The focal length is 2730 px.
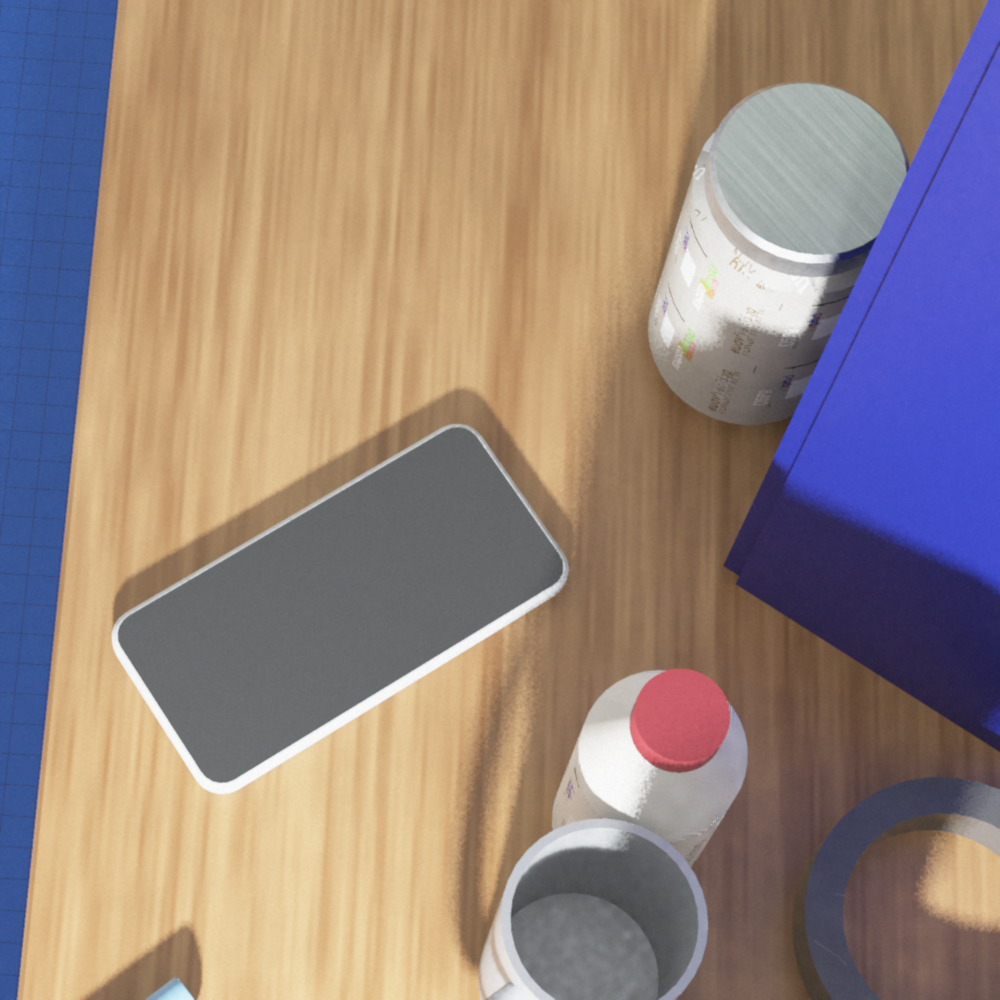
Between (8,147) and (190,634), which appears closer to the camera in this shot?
(190,634)

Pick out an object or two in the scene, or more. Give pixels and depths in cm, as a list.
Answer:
- jar (771, 247): 90.1 cm

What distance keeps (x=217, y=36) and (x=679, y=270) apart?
229 mm

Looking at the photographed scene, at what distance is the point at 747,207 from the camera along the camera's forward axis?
90.4 centimetres

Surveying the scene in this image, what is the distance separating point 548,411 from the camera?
3.366 feet

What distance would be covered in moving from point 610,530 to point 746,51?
0.699 ft

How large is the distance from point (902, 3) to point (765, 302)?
23.2 cm

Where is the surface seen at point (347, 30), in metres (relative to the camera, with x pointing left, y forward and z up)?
(0.060, 1.077, 0.185)

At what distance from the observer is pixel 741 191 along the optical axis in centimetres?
90.6

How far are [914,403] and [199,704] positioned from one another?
293mm

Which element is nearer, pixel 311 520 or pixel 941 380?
pixel 941 380

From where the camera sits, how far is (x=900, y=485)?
86.3 cm

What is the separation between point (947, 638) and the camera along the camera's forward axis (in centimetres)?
93.8

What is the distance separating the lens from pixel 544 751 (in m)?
0.978

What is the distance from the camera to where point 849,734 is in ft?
3.248

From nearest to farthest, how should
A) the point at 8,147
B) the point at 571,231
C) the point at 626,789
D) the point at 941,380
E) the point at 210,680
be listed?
the point at 941,380 < the point at 626,789 < the point at 210,680 < the point at 571,231 < the point at 8,147

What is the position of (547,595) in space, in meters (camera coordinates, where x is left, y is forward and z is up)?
(-0.017, 0.993, -0.035)

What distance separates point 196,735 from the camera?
96.2cm
